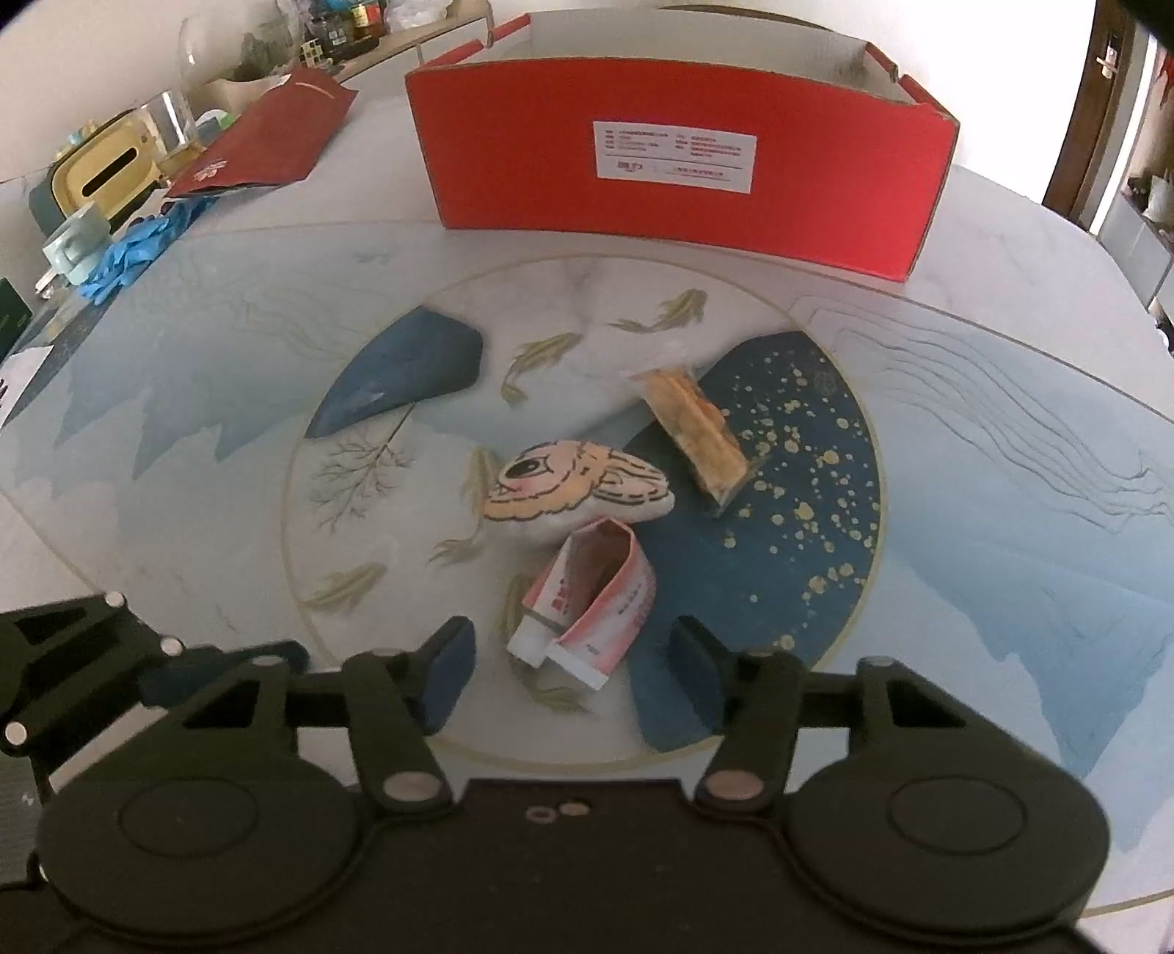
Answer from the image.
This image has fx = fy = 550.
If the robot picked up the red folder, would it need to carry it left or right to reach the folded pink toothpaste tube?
right
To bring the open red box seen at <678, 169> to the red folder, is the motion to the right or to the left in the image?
left
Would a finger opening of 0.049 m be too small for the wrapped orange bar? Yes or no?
no
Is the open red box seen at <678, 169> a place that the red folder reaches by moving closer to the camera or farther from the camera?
closer
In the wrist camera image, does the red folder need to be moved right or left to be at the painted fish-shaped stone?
right
